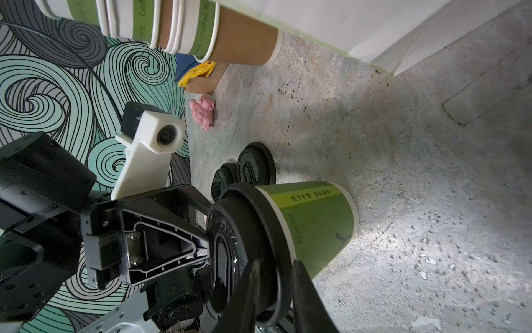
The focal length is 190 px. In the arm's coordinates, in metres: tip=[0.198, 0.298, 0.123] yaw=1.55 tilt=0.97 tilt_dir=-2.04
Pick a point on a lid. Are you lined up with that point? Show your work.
Lid: at (250, 253)
Where the gripper would land if lowered straight down: (290, 260)
Error right in the image ~ -0.014 m
Error up in the image ~ 0.004 m
Image right, in the arm's axes = (cos(yaw), sin(yaw)) = (cos(1.55), sin(1.55)) = (0.021, 1.000)
Image up, in the arm's axes = (-sin(yaw), cos(yaw)) = (-1.000, 0.021)
Move = error right * image right + error up * image up = -0.014 * (0.021, 1.000) + 0.004 * (-1.000, 0.021) = (-0.004, -0.014) m
New position = tip + move = (0.198, 0.298) + (-0.004, -0.014) = (0.194, 0.284) m
Length of the move = sqrt((-0.004)**2 + (-0.014)**2) = 0.015 m
Lined up (within 0.02 m)? 0.015 < 0.02, so yes
